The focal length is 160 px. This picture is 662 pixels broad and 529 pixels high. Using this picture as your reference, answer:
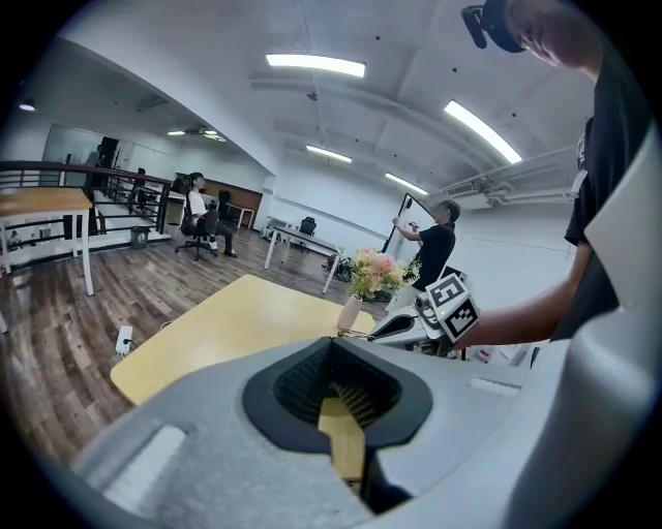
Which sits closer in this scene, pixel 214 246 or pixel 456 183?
pixel 214 246

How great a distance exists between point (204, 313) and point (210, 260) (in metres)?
2.387

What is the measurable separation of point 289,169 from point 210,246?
431.2 cm

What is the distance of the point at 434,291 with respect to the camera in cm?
23.8

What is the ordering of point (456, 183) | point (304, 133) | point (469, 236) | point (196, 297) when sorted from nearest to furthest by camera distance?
point (196, 297) < point (456, 183) < point (469, 236) < point (304, 133)

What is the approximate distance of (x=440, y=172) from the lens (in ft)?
10.862

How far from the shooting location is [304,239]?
8.633 ft

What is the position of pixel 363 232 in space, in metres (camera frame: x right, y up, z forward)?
(1.116, 1.033, 5.319)

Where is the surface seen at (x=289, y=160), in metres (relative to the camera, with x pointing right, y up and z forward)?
(-1.570, 3.783, 5.073)

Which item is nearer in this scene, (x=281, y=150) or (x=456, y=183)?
(x=456, y=183)

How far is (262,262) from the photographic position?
2953 mm

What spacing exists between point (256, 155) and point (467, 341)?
17.098 ft

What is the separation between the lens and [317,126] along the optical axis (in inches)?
132.57

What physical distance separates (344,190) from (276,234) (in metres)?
3.564

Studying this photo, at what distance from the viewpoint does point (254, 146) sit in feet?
11.091

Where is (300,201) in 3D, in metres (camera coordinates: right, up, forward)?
(-1.112, 2.174, 5.318)

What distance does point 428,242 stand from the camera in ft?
4.297

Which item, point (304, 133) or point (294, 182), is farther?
point (294, 182)

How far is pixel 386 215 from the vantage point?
16.896ft

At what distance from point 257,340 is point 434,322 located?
39.2 cm

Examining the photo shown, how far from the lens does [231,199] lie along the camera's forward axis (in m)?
5.036

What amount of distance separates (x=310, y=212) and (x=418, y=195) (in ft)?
12.573

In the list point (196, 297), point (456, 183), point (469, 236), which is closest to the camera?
point (196, 297)
